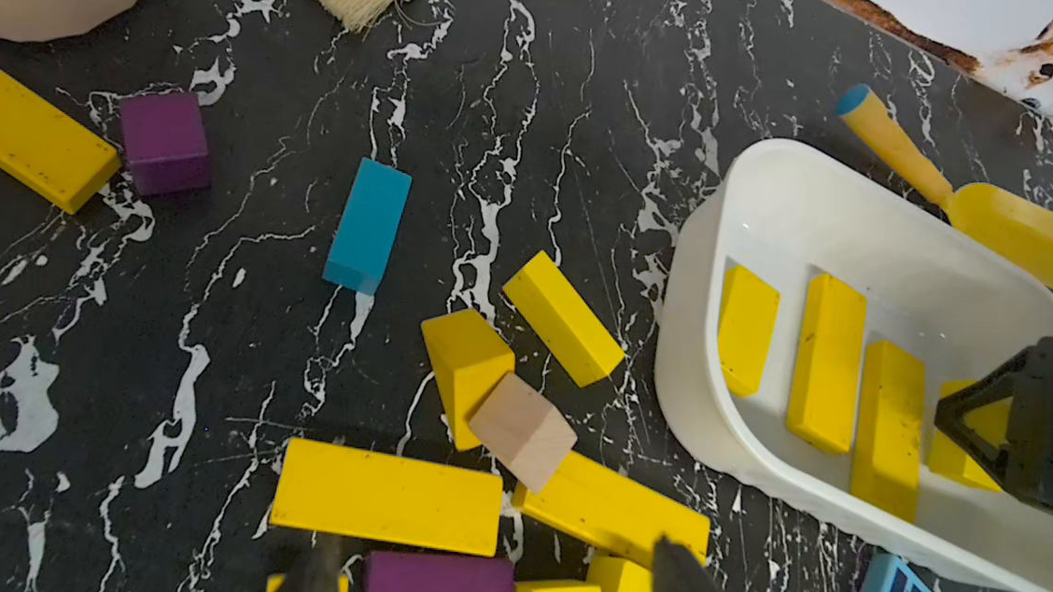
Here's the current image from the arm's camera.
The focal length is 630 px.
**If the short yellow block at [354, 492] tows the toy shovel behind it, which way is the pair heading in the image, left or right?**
left

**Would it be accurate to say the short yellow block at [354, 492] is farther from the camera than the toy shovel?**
no

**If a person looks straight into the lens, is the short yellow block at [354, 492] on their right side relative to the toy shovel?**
yes

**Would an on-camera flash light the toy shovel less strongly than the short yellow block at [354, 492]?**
yes

